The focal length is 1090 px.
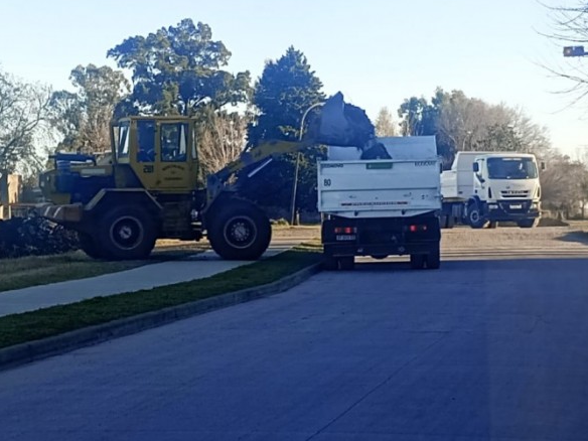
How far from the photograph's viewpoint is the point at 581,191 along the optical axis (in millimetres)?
71596

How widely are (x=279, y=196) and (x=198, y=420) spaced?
163 feet

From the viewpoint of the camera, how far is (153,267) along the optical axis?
25087 mm

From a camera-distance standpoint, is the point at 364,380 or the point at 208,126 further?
the point at 208,126

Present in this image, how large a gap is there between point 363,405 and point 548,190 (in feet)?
205

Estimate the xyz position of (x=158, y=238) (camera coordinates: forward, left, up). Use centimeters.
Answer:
(2746, 340, -44)

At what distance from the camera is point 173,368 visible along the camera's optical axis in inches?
450

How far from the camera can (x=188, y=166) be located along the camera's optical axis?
89.1 feet

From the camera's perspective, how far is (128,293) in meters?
18.1

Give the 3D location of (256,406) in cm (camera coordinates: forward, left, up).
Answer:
(919, 32, -157)

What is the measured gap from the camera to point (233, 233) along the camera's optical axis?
2667 cm

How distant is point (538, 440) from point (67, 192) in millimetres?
21339

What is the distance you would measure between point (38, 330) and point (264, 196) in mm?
41021

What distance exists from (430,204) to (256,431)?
16304 millimetres

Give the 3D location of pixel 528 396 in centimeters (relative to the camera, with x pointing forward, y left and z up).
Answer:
(946, -205, -154)

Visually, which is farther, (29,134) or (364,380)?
(29,134)

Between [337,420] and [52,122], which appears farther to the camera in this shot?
[52,122]

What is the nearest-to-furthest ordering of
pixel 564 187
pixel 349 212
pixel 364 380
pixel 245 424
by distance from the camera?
1. pixel 245 424
2. pixel 364 380
3. pixel 349 212
4. pixel 564 187

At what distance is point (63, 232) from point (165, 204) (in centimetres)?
631

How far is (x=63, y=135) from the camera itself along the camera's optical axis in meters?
67.3

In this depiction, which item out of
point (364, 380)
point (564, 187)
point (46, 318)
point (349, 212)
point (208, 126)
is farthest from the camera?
point (564, 187)

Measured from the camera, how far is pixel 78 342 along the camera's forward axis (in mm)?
13377

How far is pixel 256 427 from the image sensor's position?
8357mm
